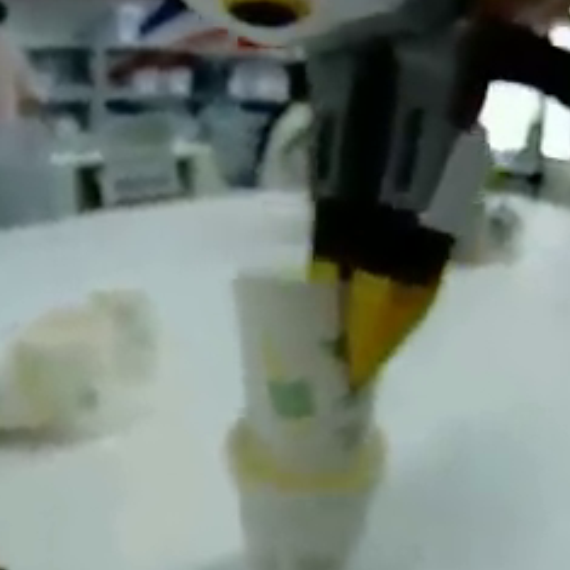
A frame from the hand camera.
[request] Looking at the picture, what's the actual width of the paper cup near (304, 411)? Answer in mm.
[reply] 43 millimetres
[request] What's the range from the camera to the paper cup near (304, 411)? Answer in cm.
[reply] 20.5 centimetres
